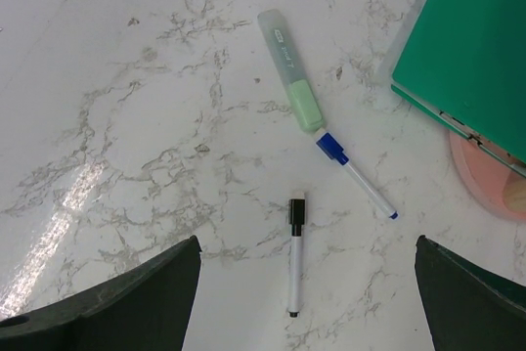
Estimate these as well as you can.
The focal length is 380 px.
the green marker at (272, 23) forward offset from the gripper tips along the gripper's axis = 27 cm.
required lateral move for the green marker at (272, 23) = Left.
